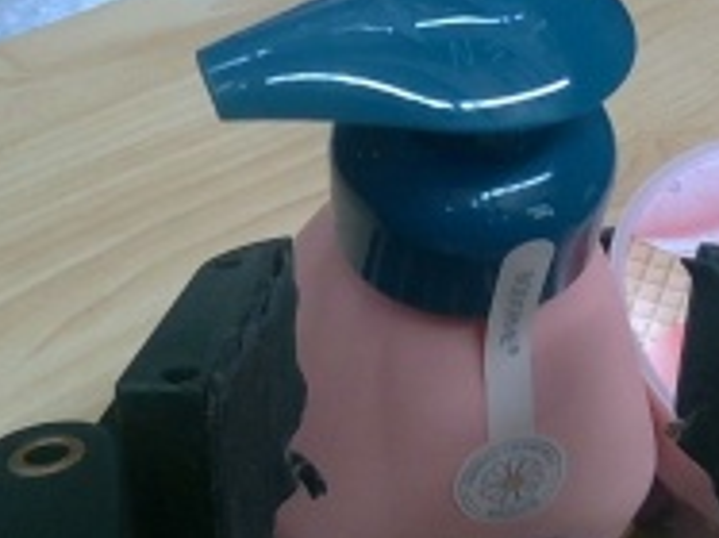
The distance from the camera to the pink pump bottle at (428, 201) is 0.098 m.
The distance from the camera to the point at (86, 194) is 0.281 m.
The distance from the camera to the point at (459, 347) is 0.114 m.
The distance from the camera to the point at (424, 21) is 0.094 m.
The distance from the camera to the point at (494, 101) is 0.089 m.
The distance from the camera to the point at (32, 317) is 0.252 m.
